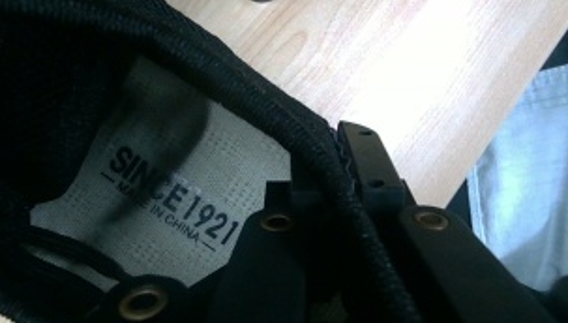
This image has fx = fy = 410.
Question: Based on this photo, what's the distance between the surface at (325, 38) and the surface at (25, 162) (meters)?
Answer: Best guess: 0.154 m.

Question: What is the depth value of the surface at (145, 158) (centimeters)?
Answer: About 18.6 cm from the camera.

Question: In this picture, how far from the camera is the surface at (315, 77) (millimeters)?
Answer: Looks like 221 mm.

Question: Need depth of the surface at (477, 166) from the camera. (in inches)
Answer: Approximately 12.8 in.

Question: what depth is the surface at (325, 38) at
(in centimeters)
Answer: Roughly 22.1 cm.

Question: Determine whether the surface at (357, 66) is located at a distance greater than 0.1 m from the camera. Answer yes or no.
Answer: yes

